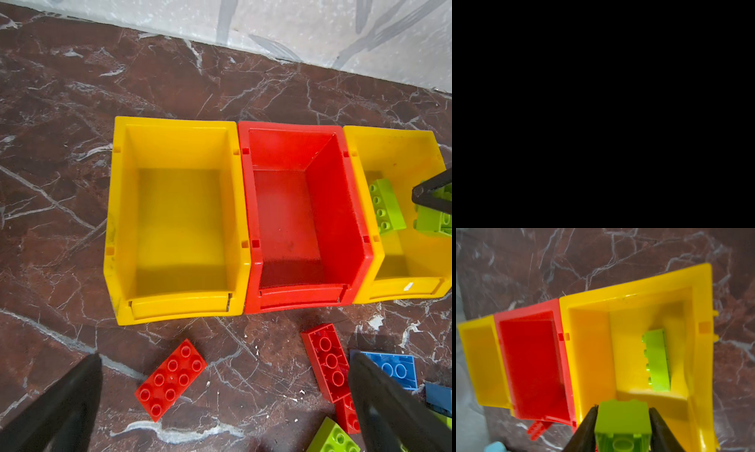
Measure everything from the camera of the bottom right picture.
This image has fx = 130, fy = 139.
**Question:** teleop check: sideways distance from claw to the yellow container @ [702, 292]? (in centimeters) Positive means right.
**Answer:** +5.0

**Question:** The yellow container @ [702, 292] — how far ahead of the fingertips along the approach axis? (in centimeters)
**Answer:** 1.7

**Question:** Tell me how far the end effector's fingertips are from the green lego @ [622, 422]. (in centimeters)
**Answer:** 1.9

